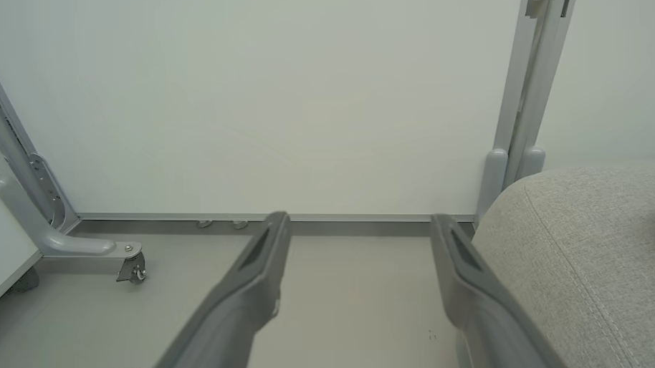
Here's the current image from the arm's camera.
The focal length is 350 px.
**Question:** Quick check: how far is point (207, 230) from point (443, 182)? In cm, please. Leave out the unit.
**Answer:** 58.3

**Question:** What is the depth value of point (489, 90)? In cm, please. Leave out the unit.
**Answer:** 60.3

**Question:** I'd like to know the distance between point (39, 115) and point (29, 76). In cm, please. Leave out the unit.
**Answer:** 8.1

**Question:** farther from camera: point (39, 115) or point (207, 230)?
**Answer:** point (207, 230)

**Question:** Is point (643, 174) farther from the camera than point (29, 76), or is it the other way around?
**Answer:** point (29, 76)

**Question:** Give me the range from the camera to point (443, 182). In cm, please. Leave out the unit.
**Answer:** 70.8

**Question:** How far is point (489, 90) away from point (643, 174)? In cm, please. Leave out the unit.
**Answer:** 30.5

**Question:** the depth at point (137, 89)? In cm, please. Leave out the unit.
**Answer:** 68.0

